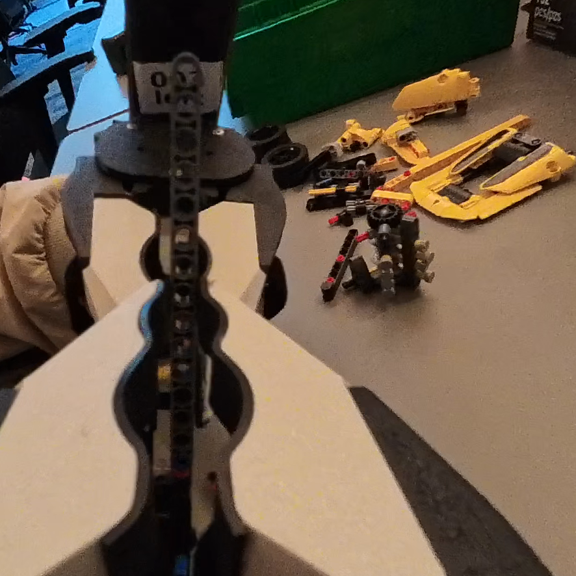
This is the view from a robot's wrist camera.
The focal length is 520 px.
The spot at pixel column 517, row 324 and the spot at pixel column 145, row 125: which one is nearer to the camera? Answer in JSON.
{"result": "spot at pixel column 145, row 125"}
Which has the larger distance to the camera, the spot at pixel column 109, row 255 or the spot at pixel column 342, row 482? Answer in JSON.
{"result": "spot at pixel column 109, row 255"}
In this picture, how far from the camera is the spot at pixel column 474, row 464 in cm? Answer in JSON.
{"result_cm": 27}
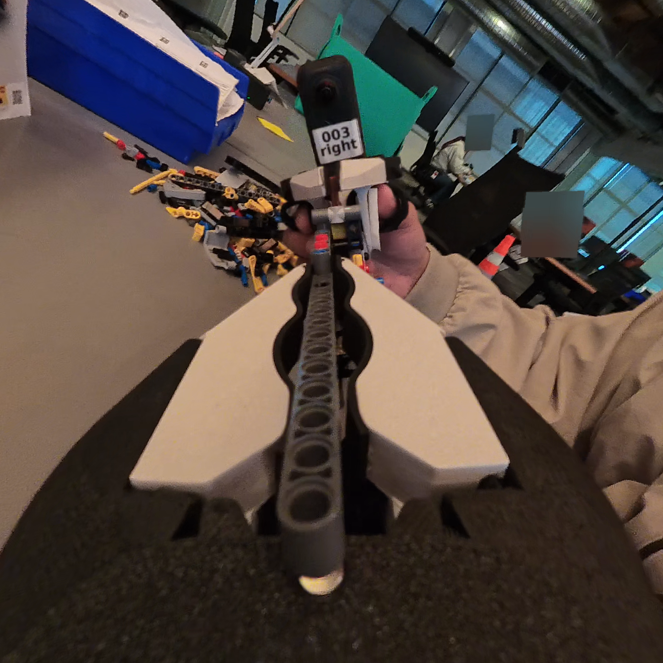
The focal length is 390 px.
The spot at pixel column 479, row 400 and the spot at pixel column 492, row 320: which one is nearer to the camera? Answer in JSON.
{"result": "spot at pixel column 479, row 400"}
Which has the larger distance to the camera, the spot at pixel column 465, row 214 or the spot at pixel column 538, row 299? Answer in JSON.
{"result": "spot at pixel column 538, row 299"}
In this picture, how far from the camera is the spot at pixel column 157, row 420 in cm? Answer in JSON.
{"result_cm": 8}
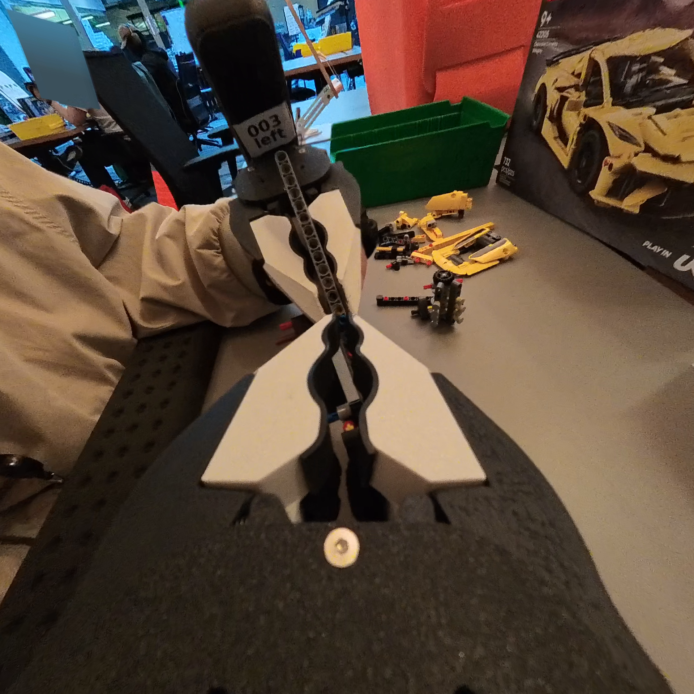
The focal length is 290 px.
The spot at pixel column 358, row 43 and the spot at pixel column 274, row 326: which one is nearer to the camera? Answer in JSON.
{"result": "spot at pixel column 274, row 326"}
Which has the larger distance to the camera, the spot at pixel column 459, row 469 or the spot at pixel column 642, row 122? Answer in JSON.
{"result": "spot at pixel column 642, row 122"}
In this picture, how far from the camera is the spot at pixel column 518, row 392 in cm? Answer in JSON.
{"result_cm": 26}
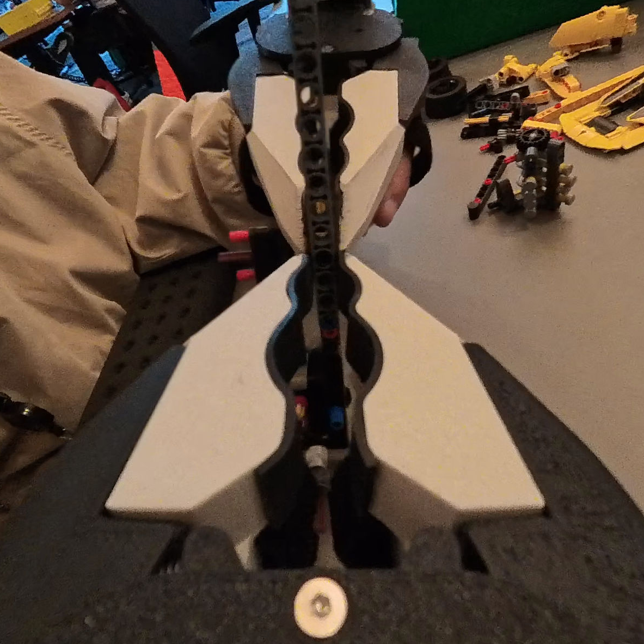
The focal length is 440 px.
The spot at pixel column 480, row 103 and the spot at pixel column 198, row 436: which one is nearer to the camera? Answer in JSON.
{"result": "spot at pixel column 198, row 436"}
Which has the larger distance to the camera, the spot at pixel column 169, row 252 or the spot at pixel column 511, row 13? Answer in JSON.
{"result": "spot at pixel column 511, row 13"}
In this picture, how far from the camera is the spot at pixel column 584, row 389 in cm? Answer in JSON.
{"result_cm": 23}
